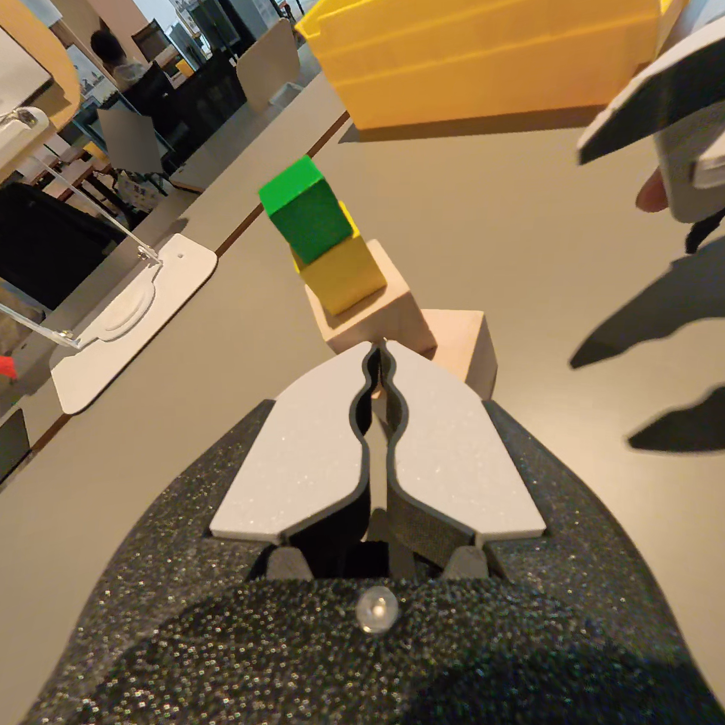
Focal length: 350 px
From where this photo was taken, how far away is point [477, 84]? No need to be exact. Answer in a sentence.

I'd estimate 29 centimeters.

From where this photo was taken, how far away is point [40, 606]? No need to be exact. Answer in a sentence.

I'd estimate 25 centimeters.

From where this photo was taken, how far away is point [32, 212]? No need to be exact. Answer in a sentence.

I'd estimate 211 centimeters.

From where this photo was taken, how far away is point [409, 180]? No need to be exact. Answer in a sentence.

I'd estimate 32 centimeters.

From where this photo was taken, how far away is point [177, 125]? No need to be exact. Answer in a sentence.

I'd estimate 231 centimeters.

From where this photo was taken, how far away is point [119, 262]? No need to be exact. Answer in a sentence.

I'd estimate 187 centimeters.

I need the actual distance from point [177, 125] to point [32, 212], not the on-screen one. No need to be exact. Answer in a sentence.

I get 97 centimeters.

